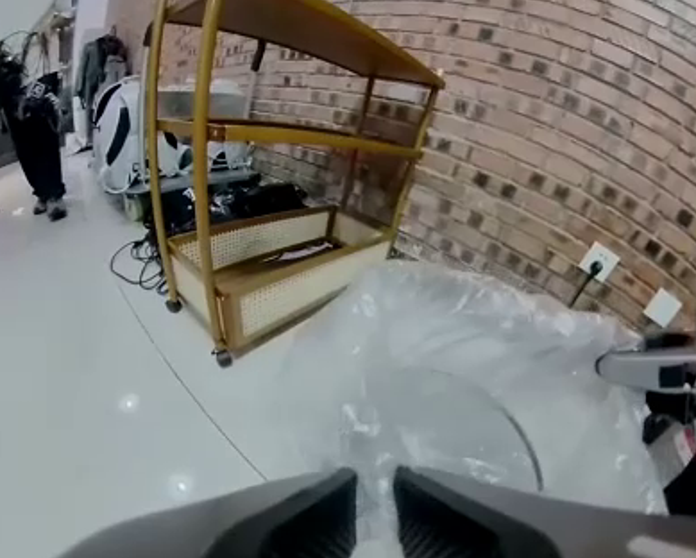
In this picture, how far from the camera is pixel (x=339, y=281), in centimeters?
About 77.6 centimeters from the camera.
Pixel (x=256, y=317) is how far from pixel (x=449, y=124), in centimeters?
77.9 centimeters or so.
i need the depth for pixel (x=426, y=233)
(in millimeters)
That's 927 millimeters.
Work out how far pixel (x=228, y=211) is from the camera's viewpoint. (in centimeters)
It's 106.0 centimeters away.
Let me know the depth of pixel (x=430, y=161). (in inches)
Estimated at 33.4 inches.
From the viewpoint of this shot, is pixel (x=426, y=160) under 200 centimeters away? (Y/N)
Y.
